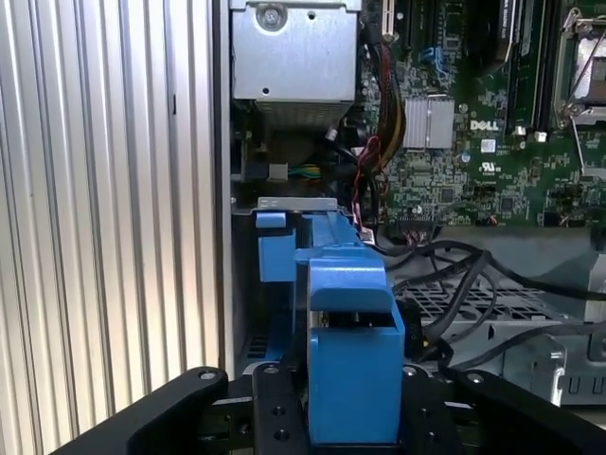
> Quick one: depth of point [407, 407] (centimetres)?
About 9.4 cm.
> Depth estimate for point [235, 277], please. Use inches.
About 8.3 in.
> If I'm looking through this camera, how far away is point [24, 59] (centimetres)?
About 33.3 cm.
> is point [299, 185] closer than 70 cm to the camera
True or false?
True.
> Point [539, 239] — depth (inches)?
About 14.5 in.
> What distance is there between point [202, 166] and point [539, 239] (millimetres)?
About 336 mm.
